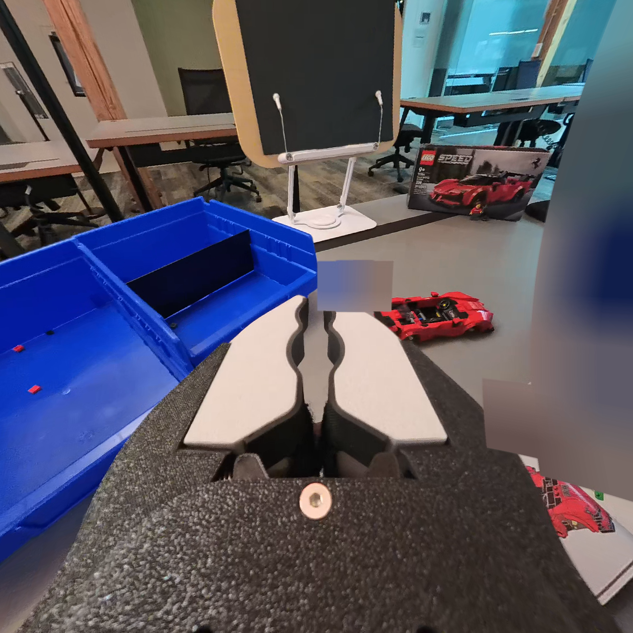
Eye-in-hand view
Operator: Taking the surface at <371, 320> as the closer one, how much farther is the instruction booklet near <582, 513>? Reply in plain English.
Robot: From the viewpoint, the instruction booklet near <582, 513> is farther than the surface at <371, 320> by approximately 94 millimeters.
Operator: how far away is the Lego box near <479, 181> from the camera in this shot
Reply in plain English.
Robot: The distance from the camera to the Lego box near <479, 181> is 618 millimeters.
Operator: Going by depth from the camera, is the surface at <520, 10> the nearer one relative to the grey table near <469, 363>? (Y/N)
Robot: N.
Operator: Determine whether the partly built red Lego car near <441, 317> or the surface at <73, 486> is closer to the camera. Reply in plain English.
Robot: Looking at the partly built red Lego car near <441, 317> and the surface at <73, 486>, the camera sits closer to the surface at <73, 486>.
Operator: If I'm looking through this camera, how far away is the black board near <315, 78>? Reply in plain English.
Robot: The black board near <315, 78> has a depth from the camera of 461 millimeters.
